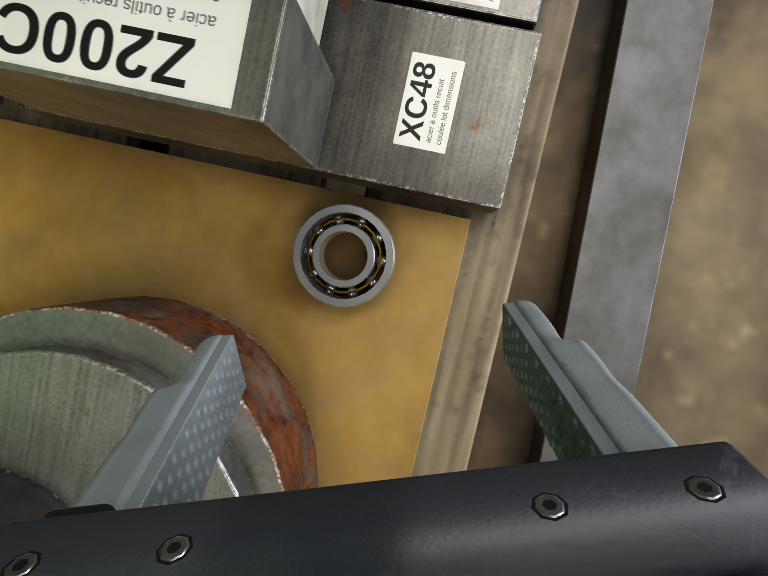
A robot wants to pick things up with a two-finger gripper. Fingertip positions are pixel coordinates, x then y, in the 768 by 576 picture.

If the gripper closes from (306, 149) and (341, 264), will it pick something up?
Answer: No

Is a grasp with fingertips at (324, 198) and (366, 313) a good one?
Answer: Yes

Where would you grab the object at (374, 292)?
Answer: [[344, 317], [348, 193]]

